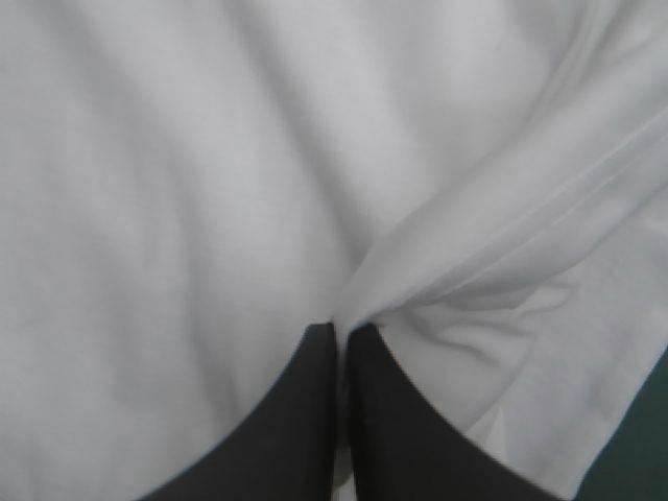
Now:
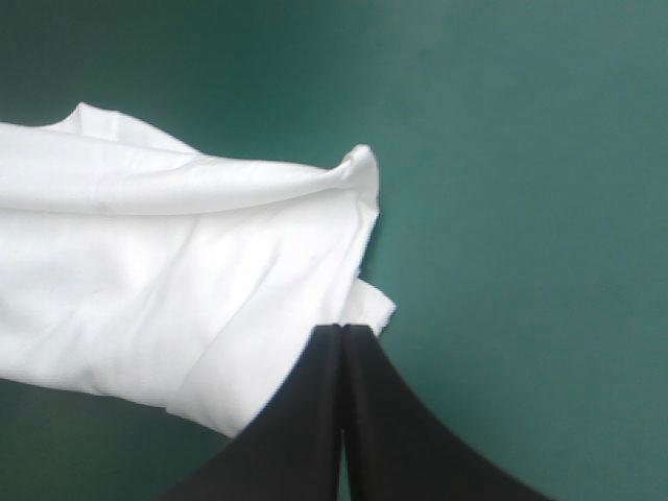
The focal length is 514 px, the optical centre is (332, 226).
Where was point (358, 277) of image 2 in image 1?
out of view
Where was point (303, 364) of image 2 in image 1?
on the gripper
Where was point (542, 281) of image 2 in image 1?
out of view
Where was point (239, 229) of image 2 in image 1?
out of view
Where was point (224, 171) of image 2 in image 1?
out of view
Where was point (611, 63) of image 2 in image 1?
out of view
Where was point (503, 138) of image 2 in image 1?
out of view
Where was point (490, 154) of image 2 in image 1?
out of view
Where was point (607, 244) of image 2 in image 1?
out of view
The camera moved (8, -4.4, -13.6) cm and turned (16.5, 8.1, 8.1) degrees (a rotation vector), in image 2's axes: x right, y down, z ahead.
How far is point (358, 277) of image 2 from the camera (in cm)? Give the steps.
Same point in image 1: out of view, so can't triangulate
Depth by eye ≈ 30.4 cm
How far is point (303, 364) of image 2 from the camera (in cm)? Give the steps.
Same point in image 1: it moves with the camera, so can't triangulate
Depth by eye ≈ 9.8 cm
